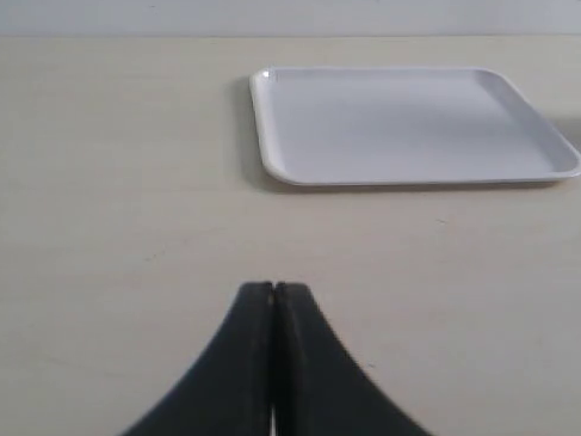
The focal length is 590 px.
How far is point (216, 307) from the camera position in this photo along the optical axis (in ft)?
1.134

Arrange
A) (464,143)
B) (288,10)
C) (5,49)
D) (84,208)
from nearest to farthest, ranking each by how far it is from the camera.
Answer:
1. (84,208)
2. (464,143)
3. (5,49)
4. (288,10)

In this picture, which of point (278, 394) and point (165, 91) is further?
point (165, 91)

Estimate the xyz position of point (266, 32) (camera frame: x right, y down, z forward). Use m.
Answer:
(-0.027, -0.211, 0.655)

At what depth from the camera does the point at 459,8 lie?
0.673 metres

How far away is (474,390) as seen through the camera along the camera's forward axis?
31.7 centimetres

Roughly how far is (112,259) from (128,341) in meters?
0.065

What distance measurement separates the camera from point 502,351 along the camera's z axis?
0.337 meters

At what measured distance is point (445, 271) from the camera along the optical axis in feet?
1.252

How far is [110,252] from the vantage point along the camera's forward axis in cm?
37.3

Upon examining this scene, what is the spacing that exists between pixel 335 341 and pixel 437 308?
27.6cm

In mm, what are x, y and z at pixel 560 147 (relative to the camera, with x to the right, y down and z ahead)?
(225, -59, 498)

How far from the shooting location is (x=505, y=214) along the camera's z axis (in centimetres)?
43.1

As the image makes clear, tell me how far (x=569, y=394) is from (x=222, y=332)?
282mm

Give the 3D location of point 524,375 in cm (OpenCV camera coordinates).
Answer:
(12.4, 8.3, 32.7)

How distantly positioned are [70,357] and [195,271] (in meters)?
0.086

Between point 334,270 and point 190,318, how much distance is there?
9.6 centimetres

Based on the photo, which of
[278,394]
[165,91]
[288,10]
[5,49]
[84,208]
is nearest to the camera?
[278,394]

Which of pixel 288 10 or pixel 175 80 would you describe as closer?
pixel 175 80

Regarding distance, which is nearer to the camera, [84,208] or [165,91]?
[84,208]

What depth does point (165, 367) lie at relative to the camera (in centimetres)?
31.3

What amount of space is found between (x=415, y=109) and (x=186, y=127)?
0.693ft

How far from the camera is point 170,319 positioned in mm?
336
